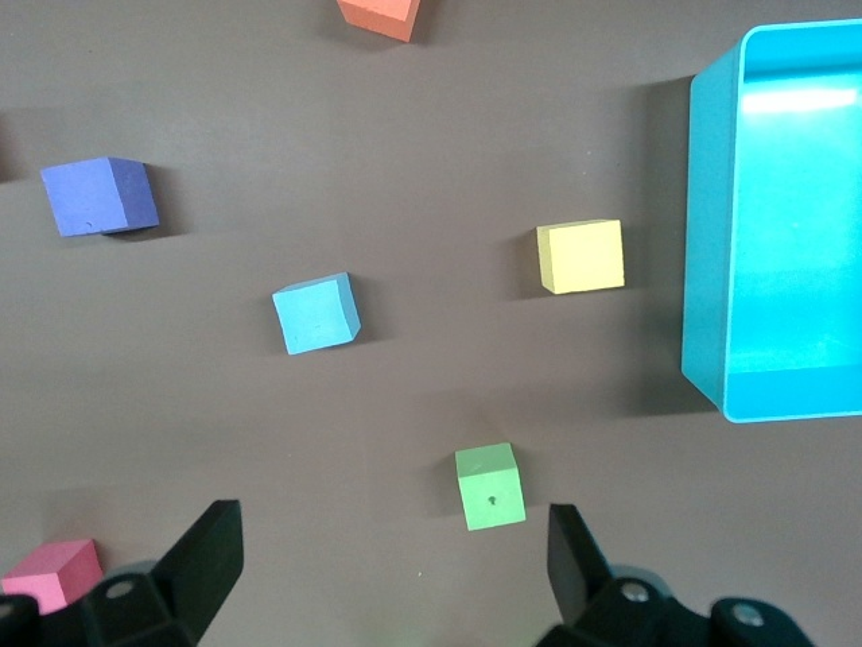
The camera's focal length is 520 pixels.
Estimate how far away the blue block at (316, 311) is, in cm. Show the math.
True span ~ 6.3 cm
Endpoints: (309, 281), (325, 347)
Apparent span = sqrt((325 - 309)**2 + (347 - 281)**2) = 68 px
Depth = focal length * true span / apparent span = 520 * 6.3 / 68 = 48.2 cm
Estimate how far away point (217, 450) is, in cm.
57.5
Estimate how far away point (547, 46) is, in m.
0.491
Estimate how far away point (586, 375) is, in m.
0.559
